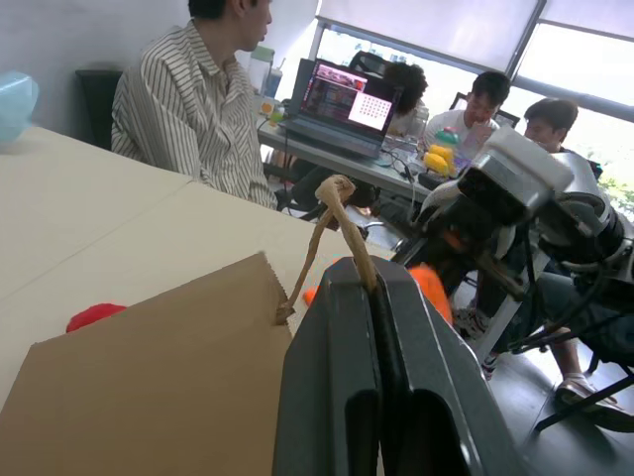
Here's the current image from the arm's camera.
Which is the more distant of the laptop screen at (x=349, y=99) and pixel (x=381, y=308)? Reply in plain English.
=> Depth comparison of the laptop screen at (x=349, y=99) and pixel (x=381, y=308): the farther is the laptop screen at (x=349, y=99).
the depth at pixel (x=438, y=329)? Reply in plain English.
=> The distance between the lens and pixel (x=438, y=329) is 6.7 centimeters.
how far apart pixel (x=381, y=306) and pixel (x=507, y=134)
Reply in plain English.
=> From pixel (x=381, y=306) to pixel (x=507, y=134) it is 19.0 centimeters.
